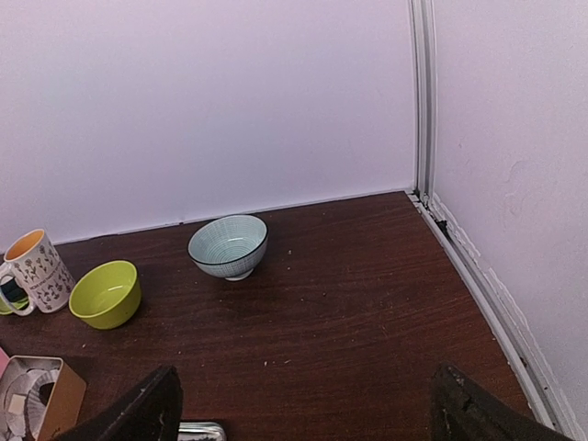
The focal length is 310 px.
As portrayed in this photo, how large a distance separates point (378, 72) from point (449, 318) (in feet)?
1.29

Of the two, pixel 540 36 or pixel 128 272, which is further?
pixel 128 272

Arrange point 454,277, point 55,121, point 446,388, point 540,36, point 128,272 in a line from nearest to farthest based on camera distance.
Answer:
point 446,388, point 540,36, point 454,277, point 128,272, point 55,121

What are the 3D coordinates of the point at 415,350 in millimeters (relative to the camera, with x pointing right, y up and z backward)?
(120, -136, -286)

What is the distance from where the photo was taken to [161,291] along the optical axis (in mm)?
420

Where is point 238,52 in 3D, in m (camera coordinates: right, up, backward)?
(-0.096, 0.266, -0.445)

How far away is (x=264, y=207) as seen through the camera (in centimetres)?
59.4

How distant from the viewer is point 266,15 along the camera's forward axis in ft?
1.36

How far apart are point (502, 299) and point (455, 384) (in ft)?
1.18

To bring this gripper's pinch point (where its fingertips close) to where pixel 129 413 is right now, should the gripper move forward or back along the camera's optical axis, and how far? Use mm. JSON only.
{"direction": "back", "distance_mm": 32}

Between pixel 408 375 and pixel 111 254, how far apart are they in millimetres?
536

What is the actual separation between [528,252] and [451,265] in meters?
0.11

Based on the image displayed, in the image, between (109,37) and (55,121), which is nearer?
(109,37)

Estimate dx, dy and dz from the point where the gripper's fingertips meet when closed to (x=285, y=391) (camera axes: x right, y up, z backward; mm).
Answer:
(-15, -114, -179)

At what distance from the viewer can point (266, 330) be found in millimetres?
340

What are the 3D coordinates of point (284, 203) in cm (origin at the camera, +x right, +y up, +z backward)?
(-2.7, 2.9, -59.2)

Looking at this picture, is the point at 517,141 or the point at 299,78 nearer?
the point at 517,141

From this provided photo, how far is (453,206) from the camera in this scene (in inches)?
19.01

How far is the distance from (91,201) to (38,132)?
197 mm

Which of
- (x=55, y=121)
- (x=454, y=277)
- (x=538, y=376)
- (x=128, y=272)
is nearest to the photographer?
(x=538, y=376)

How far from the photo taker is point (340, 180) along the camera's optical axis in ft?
1.88

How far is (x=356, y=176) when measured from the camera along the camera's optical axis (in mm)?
571

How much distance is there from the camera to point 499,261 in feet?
1.19

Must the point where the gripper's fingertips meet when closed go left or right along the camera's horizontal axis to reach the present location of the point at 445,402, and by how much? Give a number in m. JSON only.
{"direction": "right", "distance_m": 0.043}

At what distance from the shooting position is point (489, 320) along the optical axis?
298 millimetres

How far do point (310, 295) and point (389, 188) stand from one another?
0.995 ft

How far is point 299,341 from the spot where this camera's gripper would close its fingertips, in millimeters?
243
